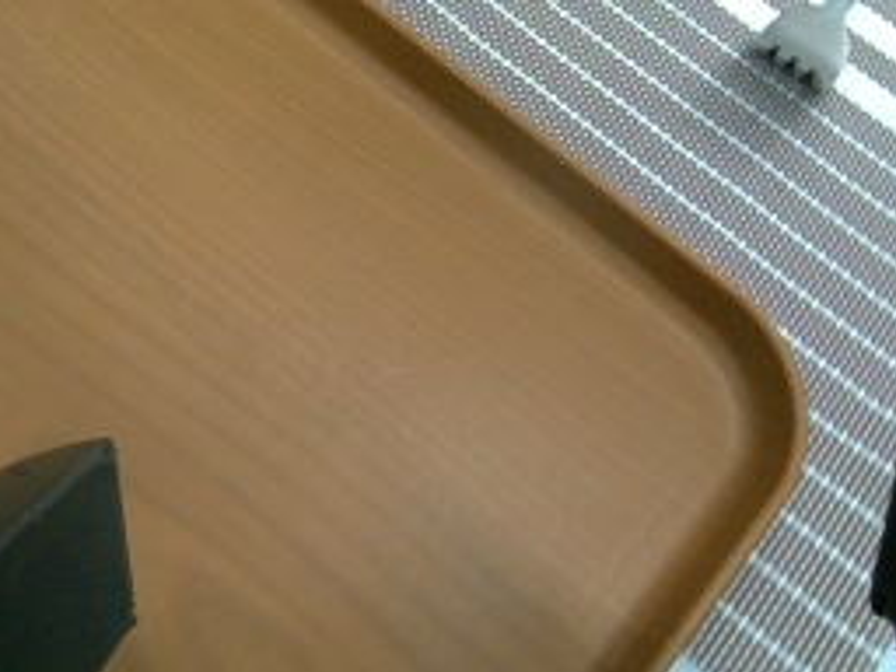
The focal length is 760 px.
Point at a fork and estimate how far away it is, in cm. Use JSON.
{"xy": [803, 40], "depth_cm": 20.4}
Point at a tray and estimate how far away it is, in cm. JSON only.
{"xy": [180, 229], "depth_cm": 16.3}
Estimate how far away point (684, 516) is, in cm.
15.6
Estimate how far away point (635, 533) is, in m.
0.153
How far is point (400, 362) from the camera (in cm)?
15.9
